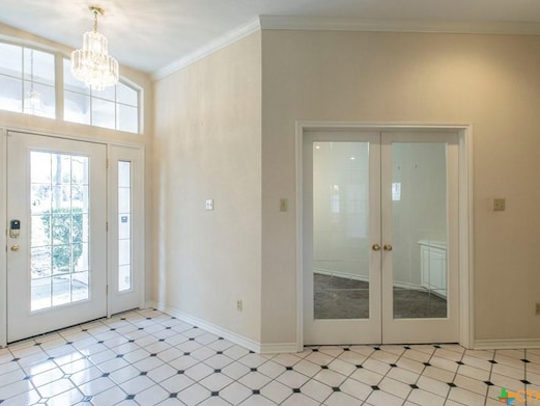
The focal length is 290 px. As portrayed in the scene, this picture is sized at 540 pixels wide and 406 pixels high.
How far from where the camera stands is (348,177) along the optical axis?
296 cm

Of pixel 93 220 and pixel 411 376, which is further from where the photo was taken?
pixel 93 220

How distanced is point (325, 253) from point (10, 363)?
303 centimetres

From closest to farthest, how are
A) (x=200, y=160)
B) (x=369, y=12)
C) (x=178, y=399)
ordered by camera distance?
(x=178, y=399)
(x=369, y=12)
(x=200, y=160)

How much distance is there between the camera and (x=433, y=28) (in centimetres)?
284

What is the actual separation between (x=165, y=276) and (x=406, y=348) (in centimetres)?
286

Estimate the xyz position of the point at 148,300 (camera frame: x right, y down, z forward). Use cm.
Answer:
(-167, 133, 391)

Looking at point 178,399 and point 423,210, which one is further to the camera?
point 423,210

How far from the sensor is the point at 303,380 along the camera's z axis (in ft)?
7.80

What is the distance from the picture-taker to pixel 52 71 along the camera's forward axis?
3.10 metres

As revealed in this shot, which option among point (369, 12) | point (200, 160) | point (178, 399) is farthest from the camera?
point (200, 160)

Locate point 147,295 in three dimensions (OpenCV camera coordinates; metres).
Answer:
(-1.68, 1.26, 3.90)

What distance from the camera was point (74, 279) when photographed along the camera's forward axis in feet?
10.6

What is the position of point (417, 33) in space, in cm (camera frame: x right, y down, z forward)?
(141, -163, 286)

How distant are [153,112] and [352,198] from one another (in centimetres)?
287

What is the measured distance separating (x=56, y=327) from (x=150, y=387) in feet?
5.50

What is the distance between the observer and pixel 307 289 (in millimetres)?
2923

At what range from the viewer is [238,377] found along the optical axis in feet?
7.89

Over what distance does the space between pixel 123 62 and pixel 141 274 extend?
2.74 metres

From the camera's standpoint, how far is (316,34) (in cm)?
280

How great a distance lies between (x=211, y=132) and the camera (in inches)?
127

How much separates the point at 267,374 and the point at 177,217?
6.68ft
